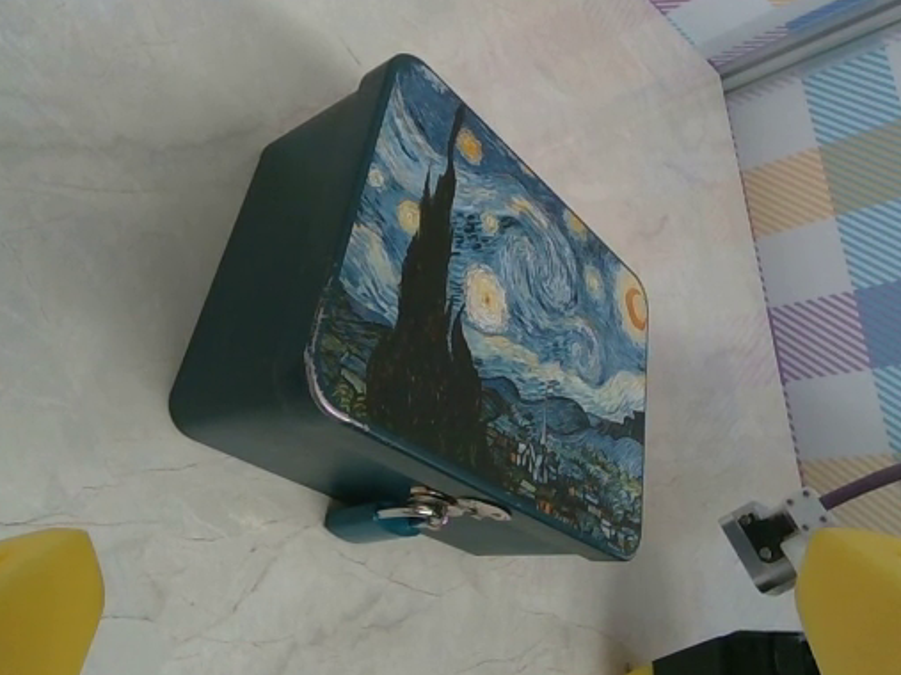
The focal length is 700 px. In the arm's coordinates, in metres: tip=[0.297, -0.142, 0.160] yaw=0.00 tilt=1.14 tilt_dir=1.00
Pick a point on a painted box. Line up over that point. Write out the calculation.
Painted box: pixel (414, 322)
Where the gripper would land: (22, 588)
Gap right in the image ≈ 0.062 m
Gap up in the image ≈ 0.072 m
Image right, in the arm's axes = (cos(yaw), sin(yaw)) = (cos(0.00), sin(0.00)) = (1.000, 0.000)
Image up, in the arm's axes = (-sin(yaw), cos(yaw)) = (0.000, 1.000)
Move = gap right · image right + gap up · image up = 0.062 · (1.000, 0.000) + 0.072 · (0.000, 1.000) = (0.062, 0.072) m
Target = tip + move = (0.297, -0.142) + (0.062, 0.072) = (0.359, -0.070) m
Distance to move = √(0.062² + 0.072²) = 0.095 m
Lined up before the move (within 0.02 m)? 0.095 ≥ 0.02, so no
